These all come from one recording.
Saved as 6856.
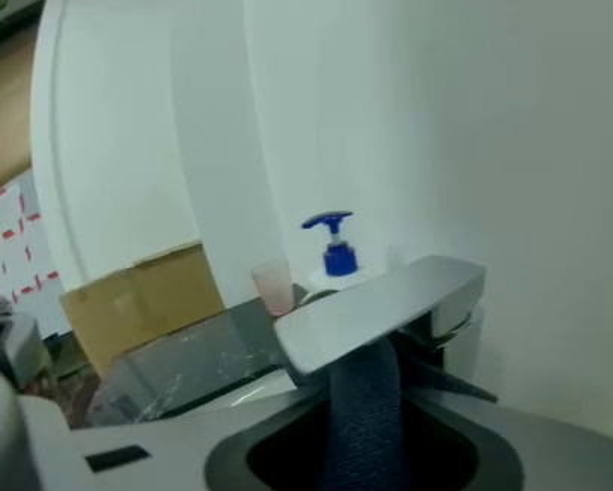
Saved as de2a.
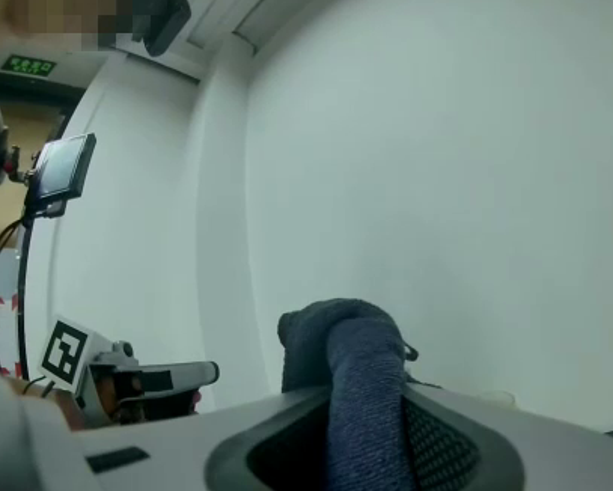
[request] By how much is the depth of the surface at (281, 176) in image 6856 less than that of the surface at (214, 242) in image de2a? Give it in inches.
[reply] 12.2 inches
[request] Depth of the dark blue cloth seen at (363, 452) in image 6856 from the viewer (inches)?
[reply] Approximately 2.4 inches
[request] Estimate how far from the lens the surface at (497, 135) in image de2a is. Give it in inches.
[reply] Approximately 11.1 inches
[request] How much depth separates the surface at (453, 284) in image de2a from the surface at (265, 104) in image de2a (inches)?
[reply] Approximately 20.0 inches
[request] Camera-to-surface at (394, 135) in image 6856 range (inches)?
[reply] Approximately 7.3 inches
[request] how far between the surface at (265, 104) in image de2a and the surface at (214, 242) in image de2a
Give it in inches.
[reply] Approximately 21.4 inches
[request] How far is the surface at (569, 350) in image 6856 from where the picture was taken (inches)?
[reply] Approximately 2.8 inches
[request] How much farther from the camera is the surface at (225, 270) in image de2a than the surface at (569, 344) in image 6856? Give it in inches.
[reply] 28.8 inches
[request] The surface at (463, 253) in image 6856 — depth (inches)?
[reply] Approximately 5.8 inches
